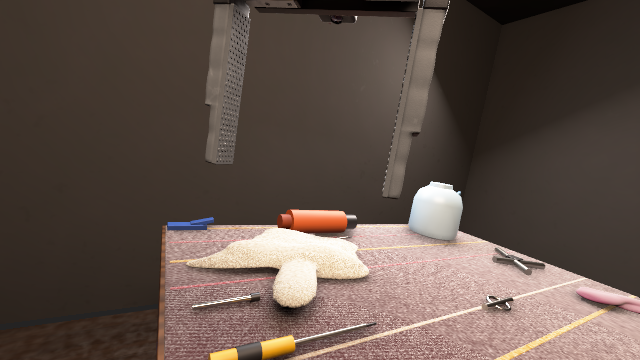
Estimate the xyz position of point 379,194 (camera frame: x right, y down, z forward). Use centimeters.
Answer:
(51.9, 12.6, 237.6)

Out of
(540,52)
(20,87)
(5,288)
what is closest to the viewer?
(20,87)

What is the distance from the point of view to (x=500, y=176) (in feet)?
8.776

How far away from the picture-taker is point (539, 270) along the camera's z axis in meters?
1.168

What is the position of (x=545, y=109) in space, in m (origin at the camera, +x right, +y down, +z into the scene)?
(1.986, -0.621, 2.399)

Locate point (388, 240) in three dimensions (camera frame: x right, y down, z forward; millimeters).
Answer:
(315, 278, 1252)

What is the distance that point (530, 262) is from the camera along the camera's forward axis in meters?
1.179

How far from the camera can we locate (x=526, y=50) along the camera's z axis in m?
2.564

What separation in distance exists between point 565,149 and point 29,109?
11.518 ft

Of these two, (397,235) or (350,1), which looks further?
(397,235)

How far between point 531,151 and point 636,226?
0.865 m

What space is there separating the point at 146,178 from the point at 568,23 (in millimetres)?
3431

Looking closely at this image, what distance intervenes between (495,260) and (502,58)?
8.119 ft

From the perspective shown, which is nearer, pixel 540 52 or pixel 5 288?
pixel 5 288

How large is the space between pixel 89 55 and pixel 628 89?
3.409m

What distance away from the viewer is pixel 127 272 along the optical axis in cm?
155.0

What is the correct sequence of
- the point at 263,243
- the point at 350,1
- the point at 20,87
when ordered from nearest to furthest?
the point at 350,1 < the point at 263,243 < the point at 20,87

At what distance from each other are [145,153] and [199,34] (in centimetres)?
72.2

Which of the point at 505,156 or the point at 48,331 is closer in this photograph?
the point at 48,331

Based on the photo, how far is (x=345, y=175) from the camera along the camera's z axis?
2164 millimetres

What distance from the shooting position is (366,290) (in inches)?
29.82

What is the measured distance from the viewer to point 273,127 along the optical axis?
1.810m

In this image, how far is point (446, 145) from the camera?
2690 millimetres
